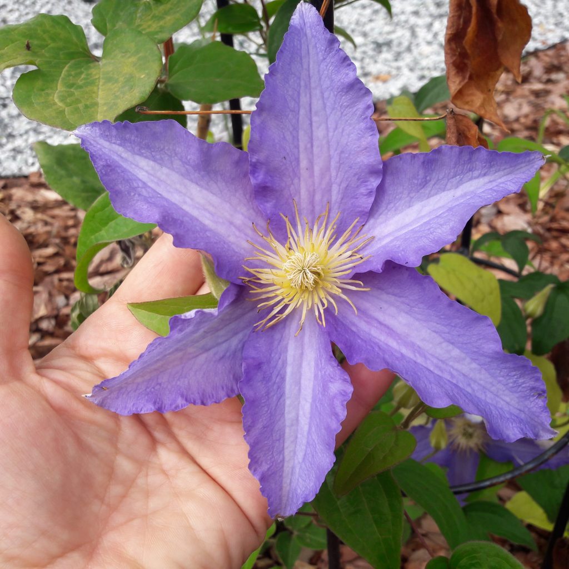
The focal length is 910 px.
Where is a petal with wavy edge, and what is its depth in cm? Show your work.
Location: (314, 128)
Edge pixels: (306, 4), (340, 233)
Apparent size = √((340 − 306)² + (233 − 4)²) = 232 px
True size ≈ 7.3 cm
Distance from the camera = focal length × true size / apparent size = 910 × 7.3 / 232 = 28.6 cm
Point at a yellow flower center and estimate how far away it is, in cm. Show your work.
Location: (304, 269)
Edge pixels: (258, 302), (360, 230)
Apparent size = √((360 − 258)² + (302 − 230)²) = 125 px
True size ≈ 4.1 cm
Distance from the camera = focal length × true size / apparent size = 910 × 4.1 / 125 = 29.8 cm
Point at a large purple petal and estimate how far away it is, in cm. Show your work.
Location: (441, 353)
Edge pixels: (352, 294), (553, 431)
Apparent size = √((553 − 352)² + (431 − 294)²) = 243 px
True size ≈ 7.4 cm
Distance from the camera = focal length × true size / apparent size = 910 × 7.4 / 243 = 27.7 cm
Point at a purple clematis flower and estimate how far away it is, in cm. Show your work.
Location: (314, 266)
Edge pixels: (175, 123), (502, 437)
Apparent size = √((502 − 175)² + (437 − 123)²) = 453 px
True size ≈ 14.2 cm
Distance from the camera = focal length × true size / apparent size = 910 × 14.2 / 453 = 28.5 cm
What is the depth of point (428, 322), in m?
0.282
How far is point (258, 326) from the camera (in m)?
0.297
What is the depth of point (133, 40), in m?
0.293
